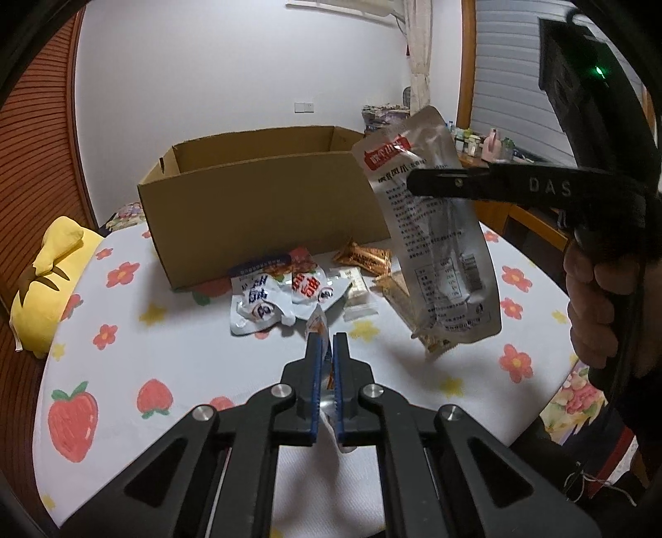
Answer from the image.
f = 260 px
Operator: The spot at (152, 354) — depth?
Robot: ~17 centimetres
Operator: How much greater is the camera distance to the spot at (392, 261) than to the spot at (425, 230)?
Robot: ~13 centimetres
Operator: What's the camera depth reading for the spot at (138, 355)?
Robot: ~17 centimetres
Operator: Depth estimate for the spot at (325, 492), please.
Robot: ~11 centimetres
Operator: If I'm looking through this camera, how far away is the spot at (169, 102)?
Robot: ~119 centimetres
